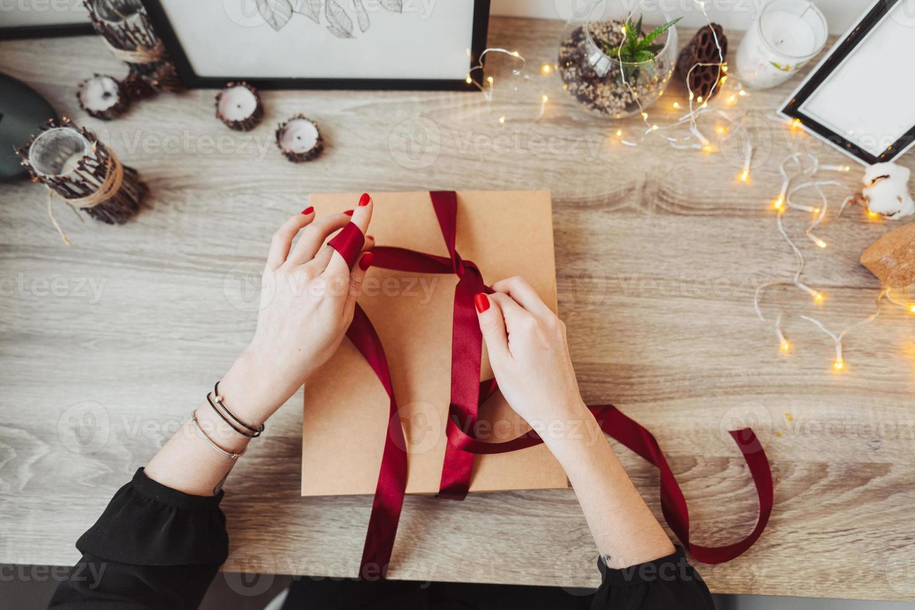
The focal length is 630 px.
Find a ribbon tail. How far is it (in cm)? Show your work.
Location: (389, 458)
Opposite edges: (358, 305), (385, 575)
Apparent size = √((385 - 358)² + (575 - 305)²) = 271 px
True size ≈ 23.9 cm
Depth = focal length · true size / apparent size = 630 · 23.9 / 271 = 55.6 cm
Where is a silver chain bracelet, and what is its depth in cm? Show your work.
Location: (210, 440)
Opposite edges: (189, 418), (236, 459)
Apparent size = √((236 - 189)² + (459 - 418)²) = 62 px
True size ≈ 5.4 cm
Depth = focal length · true size / apparent size = 630 · 5.4 / 62 = 54.9 cm
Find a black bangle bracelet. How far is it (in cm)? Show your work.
Location: (232, 415)
Opposite edges: (207, 394), (256, 437)
Apparent size = √((256 - 207)² + (437 - 394)²) = 65 px
True size ≈ 5.7 cm
Depth = focal length · true size / apparent size = 630 · 5.7 / 65 = 55.2 cm
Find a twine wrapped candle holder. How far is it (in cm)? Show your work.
Location: (82, 173)
Opposite edges: (32, 138), (136, 211)
Apparent size = √((136 - 32)² + (211 - 138)²) = 127 px
True size ≈ 12.3 cm
Depth = focal length · true size / apparent size = 630 · 12.3 / 127 = 61.0 cm
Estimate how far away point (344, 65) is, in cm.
66.8
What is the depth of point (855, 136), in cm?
65.0
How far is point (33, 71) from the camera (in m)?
0.68
